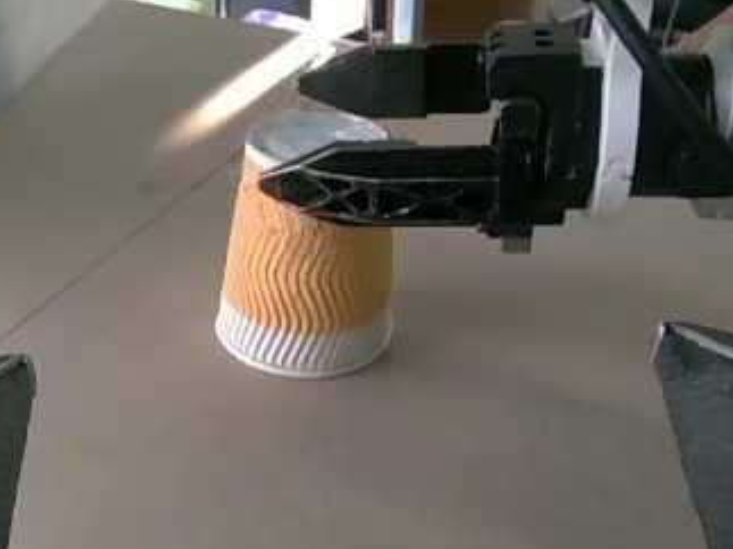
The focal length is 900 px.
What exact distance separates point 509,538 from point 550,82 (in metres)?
0.14

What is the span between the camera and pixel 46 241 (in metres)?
0.42

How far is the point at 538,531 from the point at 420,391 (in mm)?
75

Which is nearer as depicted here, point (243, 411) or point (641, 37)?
point (641, 37)

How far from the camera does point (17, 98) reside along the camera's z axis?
1.835 ft

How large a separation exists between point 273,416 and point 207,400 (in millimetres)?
26

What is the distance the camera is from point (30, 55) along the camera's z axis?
1.841ft

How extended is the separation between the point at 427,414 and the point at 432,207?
8.0 cm

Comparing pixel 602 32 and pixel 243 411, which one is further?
pixel 243 411

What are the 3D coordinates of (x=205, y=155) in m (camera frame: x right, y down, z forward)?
(-0.093, -0.068, 0.515)

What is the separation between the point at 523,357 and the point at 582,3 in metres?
0.15

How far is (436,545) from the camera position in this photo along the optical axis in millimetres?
283

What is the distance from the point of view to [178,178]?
0.49m

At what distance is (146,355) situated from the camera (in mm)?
352

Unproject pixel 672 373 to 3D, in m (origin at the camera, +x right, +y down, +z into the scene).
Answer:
(0.033, 0.011, 0.102)

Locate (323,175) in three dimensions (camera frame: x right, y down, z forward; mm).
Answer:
(-15, -33, 302)

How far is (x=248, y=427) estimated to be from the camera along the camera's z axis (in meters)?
0.32

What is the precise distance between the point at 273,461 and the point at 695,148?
6.53 inches

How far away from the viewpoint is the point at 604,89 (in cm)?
27.5

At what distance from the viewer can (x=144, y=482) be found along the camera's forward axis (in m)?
0.29
